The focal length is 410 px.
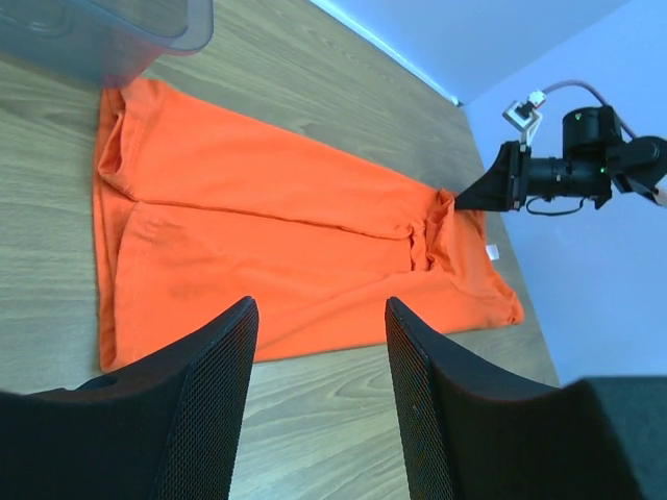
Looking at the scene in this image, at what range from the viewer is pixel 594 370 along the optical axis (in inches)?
28.85

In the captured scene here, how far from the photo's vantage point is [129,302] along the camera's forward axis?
247 mm

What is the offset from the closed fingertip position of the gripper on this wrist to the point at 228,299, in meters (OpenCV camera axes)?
(-0.075, 0.016, 0.155)

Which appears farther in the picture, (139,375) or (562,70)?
(562,70)

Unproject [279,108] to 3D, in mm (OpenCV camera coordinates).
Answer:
(-61, -157, 434)

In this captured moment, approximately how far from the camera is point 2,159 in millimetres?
231

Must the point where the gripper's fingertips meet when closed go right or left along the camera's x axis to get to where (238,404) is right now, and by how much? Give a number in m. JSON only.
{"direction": "left", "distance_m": 0.023}

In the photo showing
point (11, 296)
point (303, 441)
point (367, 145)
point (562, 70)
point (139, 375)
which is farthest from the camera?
point (562, 70)

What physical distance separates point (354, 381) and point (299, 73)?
1.174ft

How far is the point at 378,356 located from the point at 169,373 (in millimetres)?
346

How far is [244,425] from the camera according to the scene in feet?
0.918

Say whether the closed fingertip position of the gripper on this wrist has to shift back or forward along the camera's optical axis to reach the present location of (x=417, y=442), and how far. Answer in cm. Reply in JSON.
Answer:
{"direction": "back", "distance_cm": 5.8}

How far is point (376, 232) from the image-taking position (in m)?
0.468

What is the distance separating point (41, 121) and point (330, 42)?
16.80 inches

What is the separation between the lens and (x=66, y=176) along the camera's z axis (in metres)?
0.253

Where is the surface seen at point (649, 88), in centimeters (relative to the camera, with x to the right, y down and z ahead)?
(55.3, -29.6, 71.2)

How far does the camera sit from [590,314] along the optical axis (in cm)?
74.6

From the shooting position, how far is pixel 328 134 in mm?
484

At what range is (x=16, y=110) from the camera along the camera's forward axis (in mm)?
245

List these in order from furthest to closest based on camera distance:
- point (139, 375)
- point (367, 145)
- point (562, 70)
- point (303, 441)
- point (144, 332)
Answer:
point (562, 70), point (367, 145), point (303, 441), point (144, 332), point (139, 375)

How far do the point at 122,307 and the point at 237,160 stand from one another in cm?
16.9

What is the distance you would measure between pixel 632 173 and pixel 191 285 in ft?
1.765

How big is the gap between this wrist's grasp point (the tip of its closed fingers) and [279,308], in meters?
0.189

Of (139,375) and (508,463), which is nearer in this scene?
(508,463)

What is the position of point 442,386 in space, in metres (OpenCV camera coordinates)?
(0.018, 0.023, 0.071)

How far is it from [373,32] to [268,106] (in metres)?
0.379

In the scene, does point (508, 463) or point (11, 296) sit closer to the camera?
point (508, 463)
